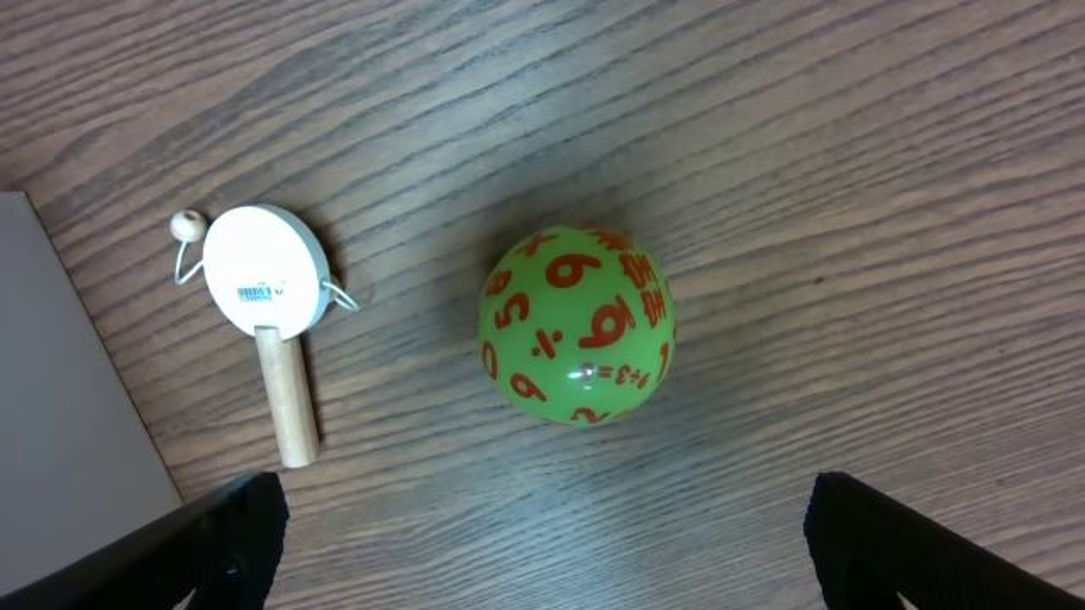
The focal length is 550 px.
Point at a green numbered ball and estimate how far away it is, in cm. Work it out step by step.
Position in the image: (578, 305)
Opposite edges: (478, 325), (673, 325)
Span in pixels = 673 - 478 = 195 px
Physical span ~ 5.9 cm
Depth = focal length * physical span / span in pixels = 550 * 5.9 / 195 = 16.6 cm
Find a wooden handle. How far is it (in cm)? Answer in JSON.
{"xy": [280, 353], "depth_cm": 20.6}
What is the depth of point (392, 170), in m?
0.205
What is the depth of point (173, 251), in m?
0.211
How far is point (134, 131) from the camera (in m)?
0.200
